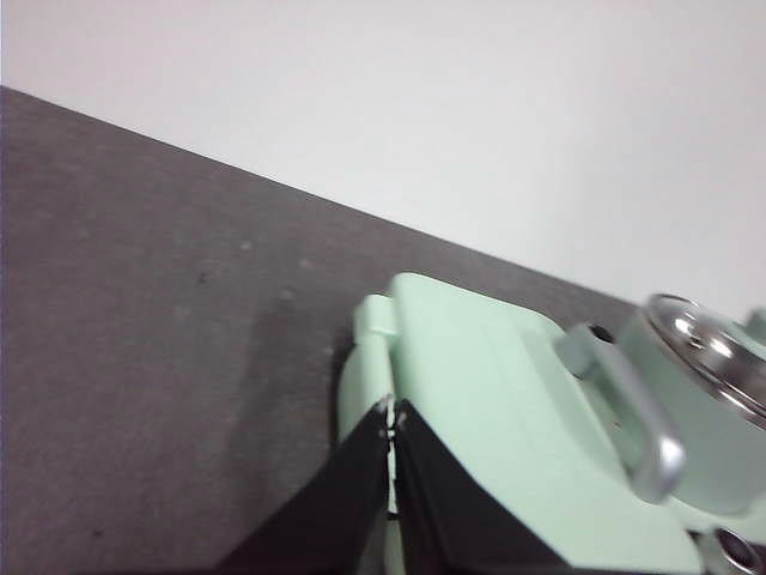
Q: What's the lateral misalignment of the lid relative to the jaws in inches?
A: right 9.7 in
Q: Determine the axial distance between the fingertips and the lid. [inches]
A: approximately 10.3 in
